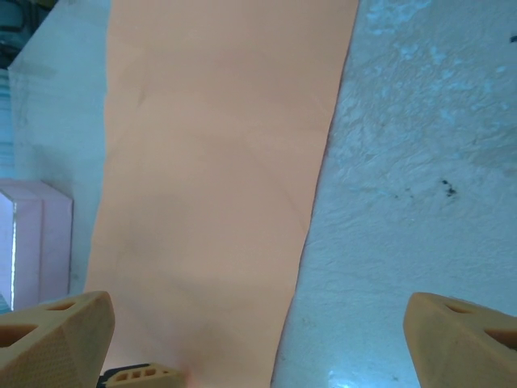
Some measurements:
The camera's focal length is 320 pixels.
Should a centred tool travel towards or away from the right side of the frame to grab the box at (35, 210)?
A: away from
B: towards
A
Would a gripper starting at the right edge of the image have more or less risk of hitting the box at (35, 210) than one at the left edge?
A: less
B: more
A
